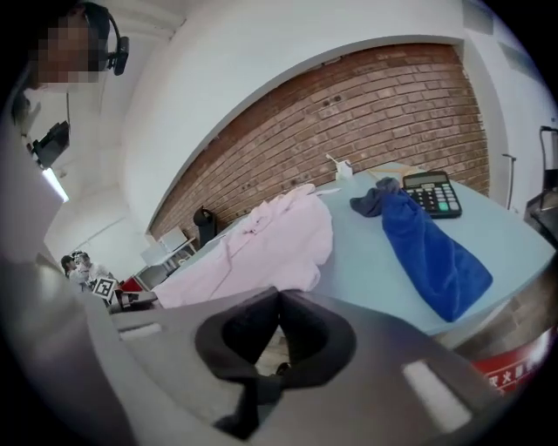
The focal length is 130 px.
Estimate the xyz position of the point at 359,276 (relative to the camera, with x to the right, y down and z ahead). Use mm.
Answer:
(114, 80, 167)

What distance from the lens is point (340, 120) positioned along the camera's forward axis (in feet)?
1.943

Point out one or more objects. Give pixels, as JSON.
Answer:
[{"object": "robe", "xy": [261, 244]}]

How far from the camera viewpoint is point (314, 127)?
2.160 ft

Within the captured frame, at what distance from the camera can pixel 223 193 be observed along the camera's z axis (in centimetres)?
111.0

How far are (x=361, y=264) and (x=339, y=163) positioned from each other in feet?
2.053

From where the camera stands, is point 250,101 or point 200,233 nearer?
point 250,101

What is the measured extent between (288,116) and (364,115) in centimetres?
44.4

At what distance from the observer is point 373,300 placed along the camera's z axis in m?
0.127

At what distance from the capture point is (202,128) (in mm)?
728

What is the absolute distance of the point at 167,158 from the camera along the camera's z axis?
0.976 m

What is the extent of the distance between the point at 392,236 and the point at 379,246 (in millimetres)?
28

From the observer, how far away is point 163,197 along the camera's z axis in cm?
134.3

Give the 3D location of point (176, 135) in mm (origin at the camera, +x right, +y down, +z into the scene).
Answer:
(-887, -734, 817)

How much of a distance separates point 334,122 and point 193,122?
970 millimetres

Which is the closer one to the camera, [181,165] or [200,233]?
[181,165]

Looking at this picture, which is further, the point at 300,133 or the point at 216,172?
the point at 216,172

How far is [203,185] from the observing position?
1153mm
